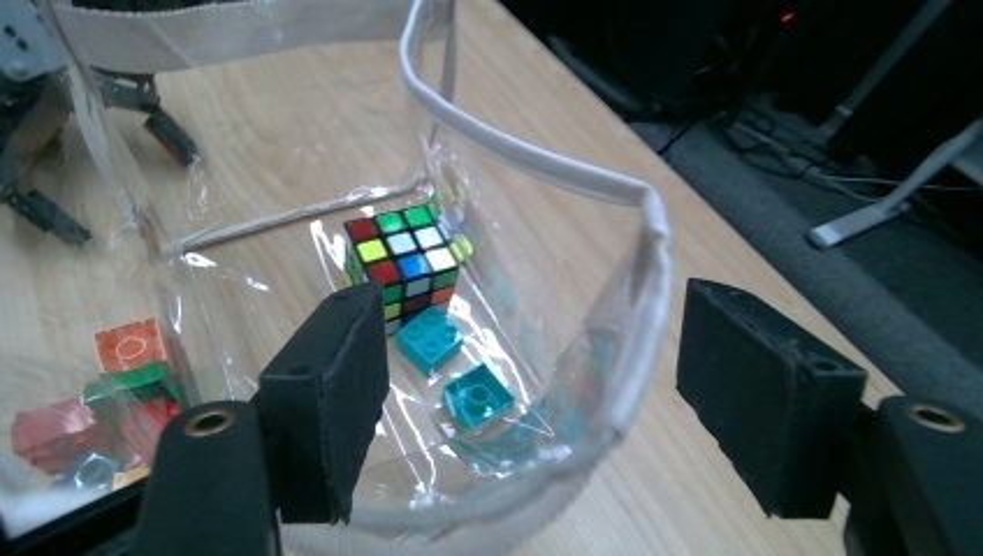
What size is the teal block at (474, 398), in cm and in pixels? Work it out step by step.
Real size ~ 3.5 cm
Endpoints: (450, 413), (499, 383)
Size in the image = sqrt((499 - 450)**2 + (413 - 383)**2) = 57 px
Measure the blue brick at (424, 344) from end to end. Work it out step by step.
Real size ~ 3.5 cm
Endpoints: (410, 359), (449, 319)
Size in the image = sqrt((449 - 410)**2 + (359 - 319)**2) = 56 px
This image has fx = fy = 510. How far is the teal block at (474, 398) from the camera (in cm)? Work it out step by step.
Distance from the camera = focal length * real size / size in the image = 510 * 3.5 / 57 = 31.3 cm
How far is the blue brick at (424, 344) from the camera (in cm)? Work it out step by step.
Distance from the camera = focal length * real size / size in the image = 510 * 3.5 / 56 = 31.9 cm
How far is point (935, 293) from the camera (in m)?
1.519
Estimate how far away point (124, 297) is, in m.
0.314
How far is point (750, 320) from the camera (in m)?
0.080
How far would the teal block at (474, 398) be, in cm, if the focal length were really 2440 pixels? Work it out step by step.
Distance from the camera = focal length * real size / size in the image = 2440 * 3.5 / 57 = 149.8 cm
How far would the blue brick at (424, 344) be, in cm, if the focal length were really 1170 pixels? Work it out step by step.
Distance from the camera = focal length * real size / size in the image = 1170 * 3.5 / 56 = 73.1 cm
